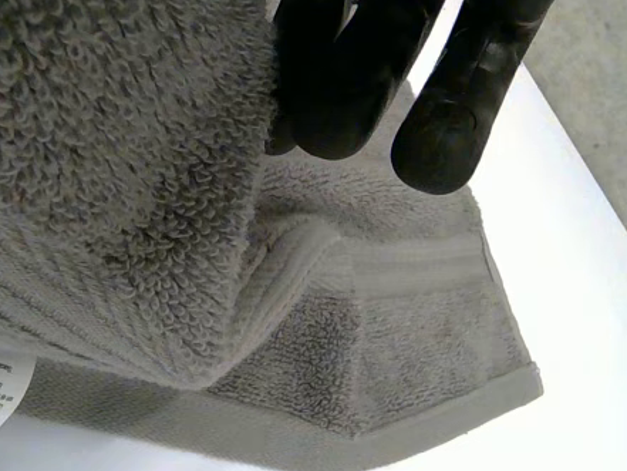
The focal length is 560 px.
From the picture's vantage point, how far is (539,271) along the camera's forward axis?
43.9cm

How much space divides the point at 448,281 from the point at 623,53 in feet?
1.39

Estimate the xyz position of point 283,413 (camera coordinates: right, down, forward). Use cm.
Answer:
(-1.1, 6.5, 20.9)

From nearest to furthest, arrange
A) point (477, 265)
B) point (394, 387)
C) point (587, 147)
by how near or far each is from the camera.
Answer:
point (394, 387) < point (477, 265) < point (587, 147)

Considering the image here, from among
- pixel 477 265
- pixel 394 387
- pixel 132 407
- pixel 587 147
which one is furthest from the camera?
pixel 587 147

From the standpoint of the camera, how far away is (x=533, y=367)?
0.35 m

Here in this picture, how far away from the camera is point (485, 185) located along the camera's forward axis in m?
0.43

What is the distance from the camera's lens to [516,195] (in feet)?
1.54

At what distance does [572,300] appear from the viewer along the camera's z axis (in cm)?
46.0

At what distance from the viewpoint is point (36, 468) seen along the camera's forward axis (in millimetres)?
150

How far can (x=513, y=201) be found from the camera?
462 mm

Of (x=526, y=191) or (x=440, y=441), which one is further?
(x=526, y=191)

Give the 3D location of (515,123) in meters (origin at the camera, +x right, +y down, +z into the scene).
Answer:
(0.189, -0.106, 0.540)

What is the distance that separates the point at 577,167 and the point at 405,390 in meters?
0.46

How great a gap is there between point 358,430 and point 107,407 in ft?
0.33

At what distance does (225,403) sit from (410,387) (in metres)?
0.10

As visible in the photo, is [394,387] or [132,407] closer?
[132,407]

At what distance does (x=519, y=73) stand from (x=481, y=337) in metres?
0.40

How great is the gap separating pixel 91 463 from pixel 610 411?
388 millimetres

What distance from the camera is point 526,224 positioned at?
0.46 meters

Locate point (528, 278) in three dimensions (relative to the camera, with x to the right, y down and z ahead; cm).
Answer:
(15.2, 3.0, 41.8)

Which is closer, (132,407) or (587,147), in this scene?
(132,407)

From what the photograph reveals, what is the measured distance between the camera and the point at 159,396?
0.18 m
